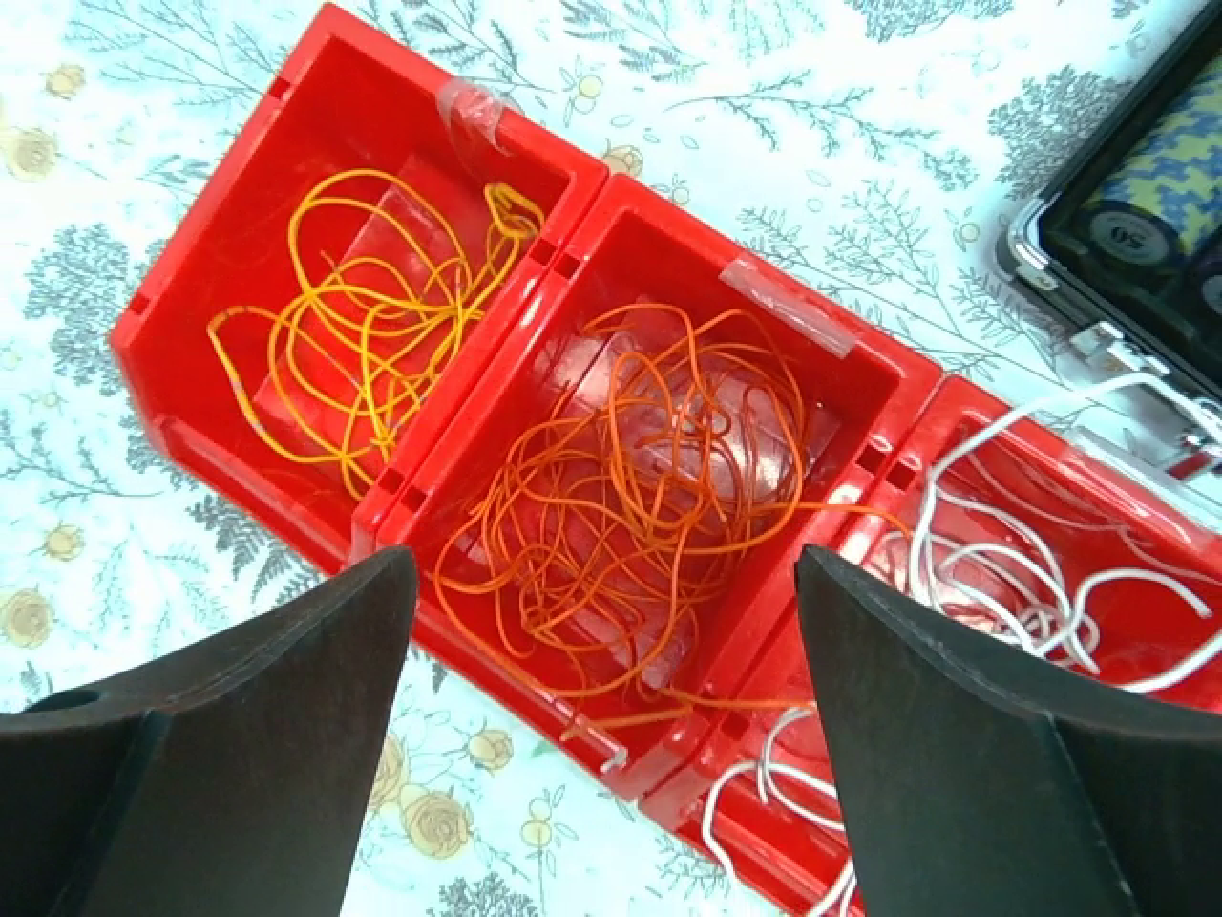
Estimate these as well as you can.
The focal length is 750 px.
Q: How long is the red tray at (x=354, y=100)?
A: ~17.9 centimeters
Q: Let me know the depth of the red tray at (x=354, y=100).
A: ~27.5 centimeters
